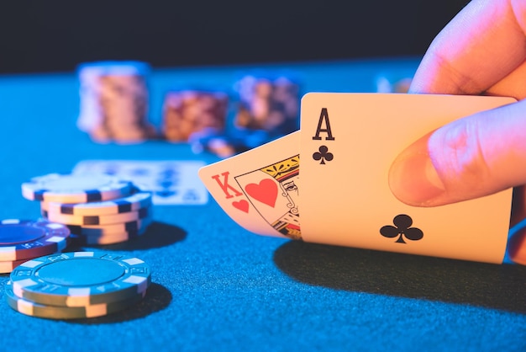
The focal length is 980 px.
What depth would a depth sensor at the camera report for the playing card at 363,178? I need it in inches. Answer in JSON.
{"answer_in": 11.5}
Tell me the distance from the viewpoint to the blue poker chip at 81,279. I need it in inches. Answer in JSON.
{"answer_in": 10.7}
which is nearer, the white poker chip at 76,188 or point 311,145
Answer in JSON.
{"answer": "point 311,145"}
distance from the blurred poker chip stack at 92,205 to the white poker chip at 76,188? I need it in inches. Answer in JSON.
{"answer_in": 0.7}
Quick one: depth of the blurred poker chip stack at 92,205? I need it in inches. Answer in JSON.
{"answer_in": 13.0}
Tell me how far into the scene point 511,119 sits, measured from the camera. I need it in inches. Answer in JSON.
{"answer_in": 10.4}
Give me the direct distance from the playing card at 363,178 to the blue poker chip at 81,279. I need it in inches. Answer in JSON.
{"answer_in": 3.4}
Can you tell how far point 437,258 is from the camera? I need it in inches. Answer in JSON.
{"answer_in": 12.3}
